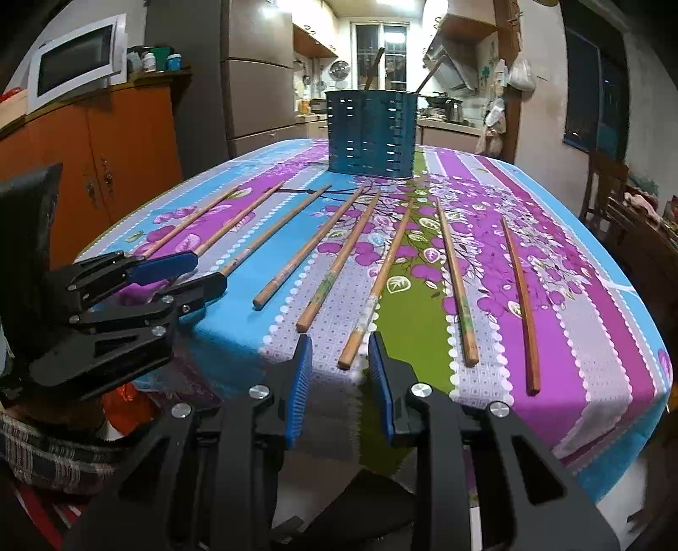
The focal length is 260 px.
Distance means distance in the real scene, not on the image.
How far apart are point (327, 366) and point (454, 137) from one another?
6.053 ft

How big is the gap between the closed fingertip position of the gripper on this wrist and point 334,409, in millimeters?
37

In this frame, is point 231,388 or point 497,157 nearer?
point 231,388

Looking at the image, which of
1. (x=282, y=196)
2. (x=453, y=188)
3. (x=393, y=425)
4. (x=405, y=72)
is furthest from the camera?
(x=405, y=72)

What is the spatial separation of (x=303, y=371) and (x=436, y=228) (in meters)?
0.21

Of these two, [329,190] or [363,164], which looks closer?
[329,190]

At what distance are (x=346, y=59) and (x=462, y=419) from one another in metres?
3.91

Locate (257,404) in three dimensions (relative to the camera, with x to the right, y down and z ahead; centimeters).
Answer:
(-2.5, 3.8, 7.0)

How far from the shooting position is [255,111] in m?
0.92

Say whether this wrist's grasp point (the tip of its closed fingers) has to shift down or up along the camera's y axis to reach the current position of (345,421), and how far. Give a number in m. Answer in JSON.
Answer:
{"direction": "down", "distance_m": 0.045}

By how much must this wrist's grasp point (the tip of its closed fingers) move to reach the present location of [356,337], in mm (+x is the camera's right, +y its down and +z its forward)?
(8, -5, 12)

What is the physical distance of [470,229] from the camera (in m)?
0.25

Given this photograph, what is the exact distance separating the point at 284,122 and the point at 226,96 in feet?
1.46

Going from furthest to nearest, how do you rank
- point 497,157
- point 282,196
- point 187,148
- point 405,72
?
point 405,72
point 497,157
point 187,148
point 282,196

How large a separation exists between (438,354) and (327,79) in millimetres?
3834

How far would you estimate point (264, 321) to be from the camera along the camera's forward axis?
0.15 metres

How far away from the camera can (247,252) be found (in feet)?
0.70

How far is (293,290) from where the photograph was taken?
0.584 ft

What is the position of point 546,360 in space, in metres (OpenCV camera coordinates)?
(0.128, 0.050, 0.119)

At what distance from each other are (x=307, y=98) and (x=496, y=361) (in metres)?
3.56

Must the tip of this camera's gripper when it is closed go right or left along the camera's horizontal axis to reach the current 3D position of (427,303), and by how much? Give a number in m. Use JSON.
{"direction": "right", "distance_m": 0.056}

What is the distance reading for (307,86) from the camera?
2.66m

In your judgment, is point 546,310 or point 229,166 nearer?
point 546,310

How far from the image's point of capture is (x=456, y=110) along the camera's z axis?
1.63 metres

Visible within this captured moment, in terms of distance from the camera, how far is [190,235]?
253mm

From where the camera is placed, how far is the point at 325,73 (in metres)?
2.71

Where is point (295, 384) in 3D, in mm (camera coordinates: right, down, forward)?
(-15, 36, 84)
